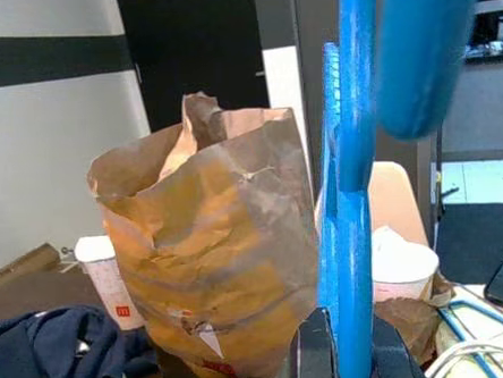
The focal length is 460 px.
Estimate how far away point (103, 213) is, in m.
0.39
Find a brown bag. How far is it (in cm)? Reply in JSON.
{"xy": [206, 204], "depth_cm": 35.8}
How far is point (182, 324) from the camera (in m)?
0.40
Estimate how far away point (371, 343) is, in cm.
7.9
